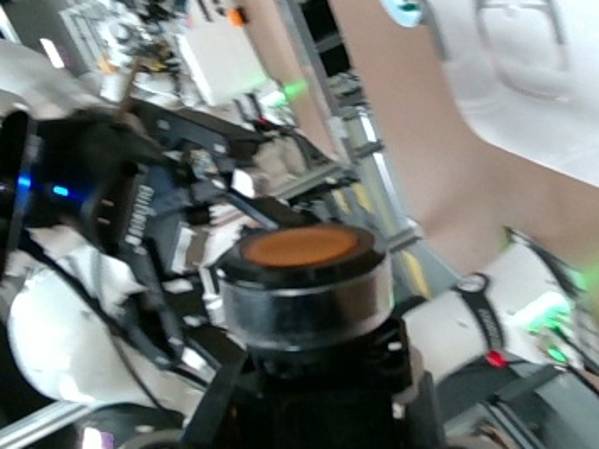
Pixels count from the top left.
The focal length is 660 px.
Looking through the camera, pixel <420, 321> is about 39.6 inches away.
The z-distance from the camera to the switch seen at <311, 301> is 5.1 inches.
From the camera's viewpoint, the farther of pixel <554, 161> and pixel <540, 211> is pixel <540, 211>.
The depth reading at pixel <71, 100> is 16.5 inches.
